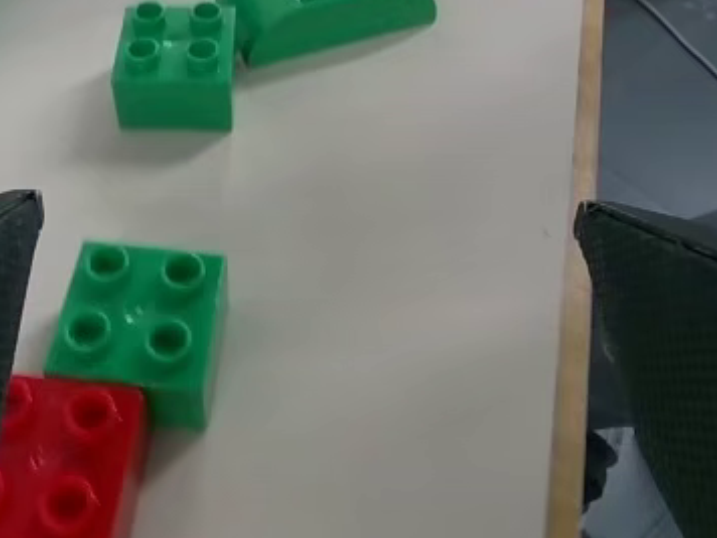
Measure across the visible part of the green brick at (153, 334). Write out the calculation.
Real size ≈ 3.2 cm
Edges: (59, 319), (220, 346)
Size in the image = √((220 - 59)² + (346 - 319)²) = 163 px
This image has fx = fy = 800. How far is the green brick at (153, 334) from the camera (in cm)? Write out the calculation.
Depth = focal length × real size / size in the image = 800 × 3.2 / 163 = 15.7 cm
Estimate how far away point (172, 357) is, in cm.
15.2
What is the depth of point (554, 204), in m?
0.204
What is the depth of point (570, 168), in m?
0.212
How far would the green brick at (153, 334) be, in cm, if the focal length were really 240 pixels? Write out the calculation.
Depth = focal length × real size / size in the image = 240 × 3.2 / 163 = 4.7 cm
